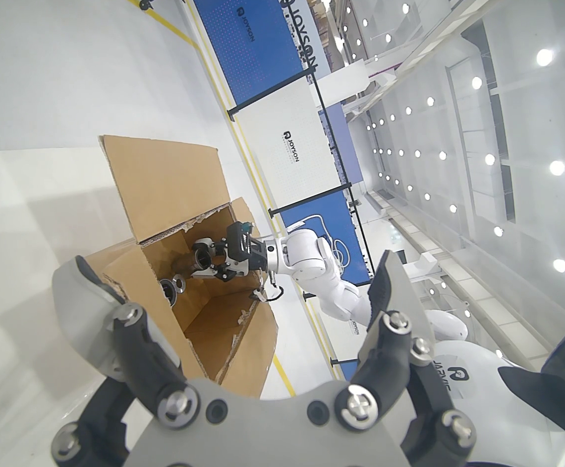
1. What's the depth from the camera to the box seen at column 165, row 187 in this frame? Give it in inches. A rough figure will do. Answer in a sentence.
The distance from the camera to the box seen at column 165, row 187 is 13 inches.
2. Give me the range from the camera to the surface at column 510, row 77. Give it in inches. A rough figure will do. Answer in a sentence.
In camera coordinates, the surface at column 510, row 77 has a depth of 154 inches.
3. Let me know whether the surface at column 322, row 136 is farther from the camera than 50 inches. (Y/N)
Y.
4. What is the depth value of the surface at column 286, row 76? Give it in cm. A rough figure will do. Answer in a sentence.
Along the camera's viewing axis, the surface at column 286, row 76 is 280 centimetres out.
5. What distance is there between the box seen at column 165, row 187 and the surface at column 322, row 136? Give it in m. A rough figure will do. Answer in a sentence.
The straight-line distance between the box seen at column 165, row 187 and the surface at column 322, row 136 is 2.92 metres.
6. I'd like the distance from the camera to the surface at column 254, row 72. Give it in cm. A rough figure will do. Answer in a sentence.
The surface at column 254, row 72 has a depth from the camera of 284 centimetres.
